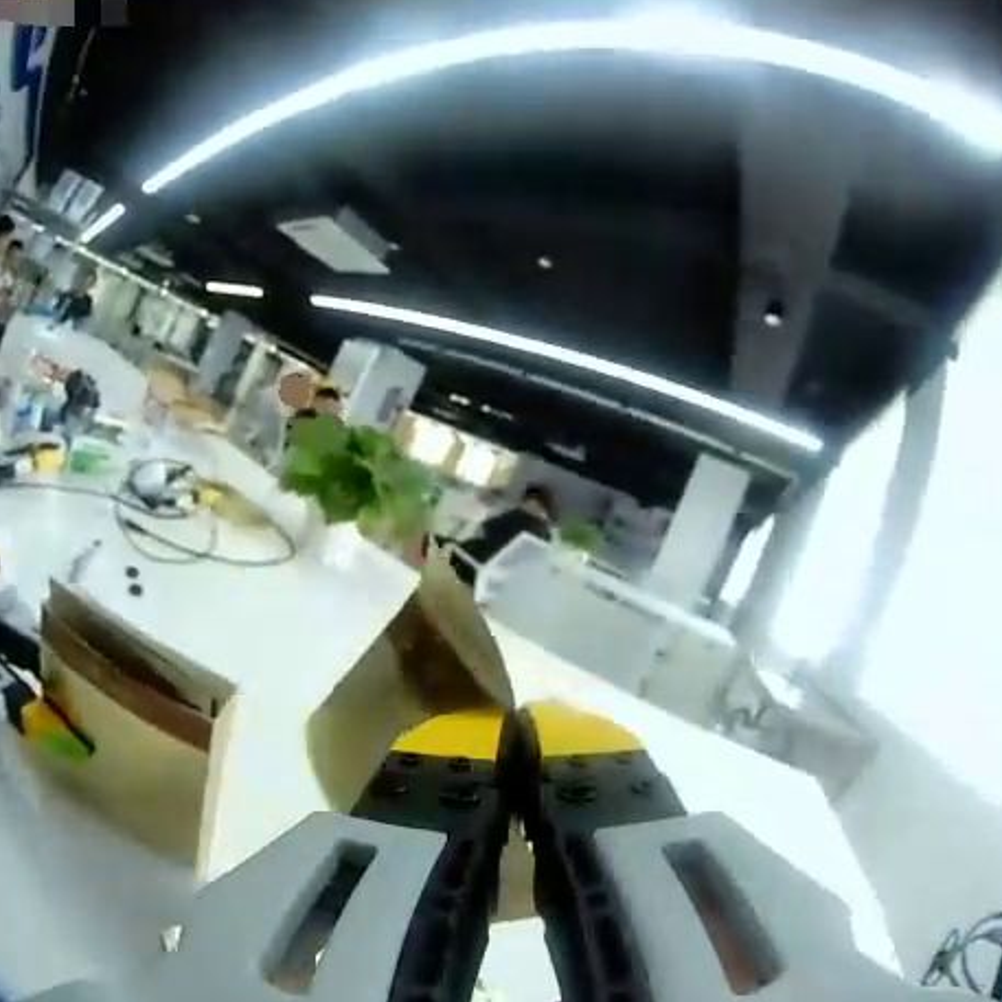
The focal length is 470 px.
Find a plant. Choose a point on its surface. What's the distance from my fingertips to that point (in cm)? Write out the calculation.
Where the fingertips would meet: pixel (549, 686), depth: about 12.8 cm
Plant: pixel (354, 472), depth: about 89.3 cm
Forward = object depth - fingertip depth = 89.3 - 12.8 = 76.5 cm
Right of the fingertips: about -32.3 cm
Down from the fingertips: about -10.3 cm
Straight-line distance = sqrt(forward^2 + right^2 + down^2) = sqrt(76.5^2 + (-32.3)^2 + (-10.3)^2) = 83.7 cm
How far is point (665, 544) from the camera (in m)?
5.062
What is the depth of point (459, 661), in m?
0.118
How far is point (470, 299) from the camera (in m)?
4.015
